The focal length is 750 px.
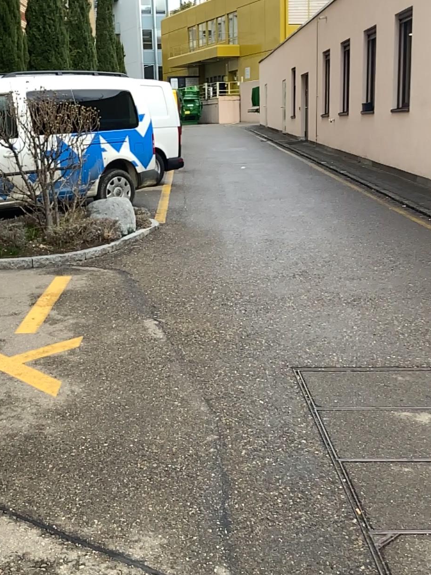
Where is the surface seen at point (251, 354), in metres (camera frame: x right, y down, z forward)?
(0.22, 0.41, 4.59)

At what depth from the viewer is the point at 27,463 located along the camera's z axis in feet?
10.5

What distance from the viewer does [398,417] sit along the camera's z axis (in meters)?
3.73

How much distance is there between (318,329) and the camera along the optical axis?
16.6ft

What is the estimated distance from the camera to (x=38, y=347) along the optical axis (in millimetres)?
4666

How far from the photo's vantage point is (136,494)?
9.73ft

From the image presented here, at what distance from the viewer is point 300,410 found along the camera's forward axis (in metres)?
3.83

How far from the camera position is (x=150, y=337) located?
492 centimetres

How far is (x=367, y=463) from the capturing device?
3.26 meters

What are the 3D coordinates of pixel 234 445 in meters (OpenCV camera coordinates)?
(0.08, 0.72, 3.42)

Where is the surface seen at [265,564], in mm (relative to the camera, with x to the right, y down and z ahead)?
(169, 937, 2542)

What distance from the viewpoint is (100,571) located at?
2467 millimetres
